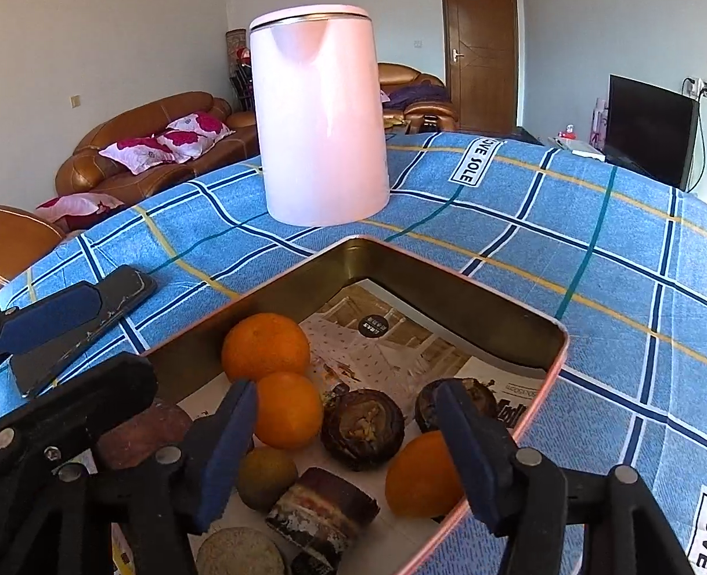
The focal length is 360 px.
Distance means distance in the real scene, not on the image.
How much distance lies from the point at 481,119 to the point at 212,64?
3.24 metres

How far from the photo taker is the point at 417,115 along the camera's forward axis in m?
2.89

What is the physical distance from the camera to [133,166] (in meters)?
1.78

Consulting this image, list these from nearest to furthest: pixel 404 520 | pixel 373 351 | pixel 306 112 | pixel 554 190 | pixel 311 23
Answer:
pixel 404 520 < pixel 373 351 < pixel 311 23 < pixel 306 112 < pixel 554 190

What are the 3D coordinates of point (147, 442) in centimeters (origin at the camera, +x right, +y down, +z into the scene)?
(-8.2, 6.1, 11.5)

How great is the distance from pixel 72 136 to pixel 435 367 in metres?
2.95

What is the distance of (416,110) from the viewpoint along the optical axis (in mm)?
2897

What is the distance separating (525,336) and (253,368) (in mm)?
139

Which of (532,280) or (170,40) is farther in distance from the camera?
(170,40)

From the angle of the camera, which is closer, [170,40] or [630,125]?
[630,125]

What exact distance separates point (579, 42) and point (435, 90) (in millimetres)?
1508

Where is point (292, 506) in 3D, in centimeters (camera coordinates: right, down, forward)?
(-2.1, 7.7, 10.7)

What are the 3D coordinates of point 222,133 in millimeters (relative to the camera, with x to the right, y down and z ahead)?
(-1076, -1275, 2621)

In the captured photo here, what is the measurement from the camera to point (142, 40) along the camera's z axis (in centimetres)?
224.9

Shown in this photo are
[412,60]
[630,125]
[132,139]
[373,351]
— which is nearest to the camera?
[373,351]

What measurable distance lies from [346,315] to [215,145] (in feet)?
8.72

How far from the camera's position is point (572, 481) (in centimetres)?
6.4

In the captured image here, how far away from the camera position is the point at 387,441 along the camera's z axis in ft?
0.46

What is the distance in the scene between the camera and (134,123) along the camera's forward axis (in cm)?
211.5

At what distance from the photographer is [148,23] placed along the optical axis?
2230 mm

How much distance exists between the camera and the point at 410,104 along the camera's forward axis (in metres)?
3.02

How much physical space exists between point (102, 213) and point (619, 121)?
250.7 cm

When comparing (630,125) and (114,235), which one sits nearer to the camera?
(114,235)
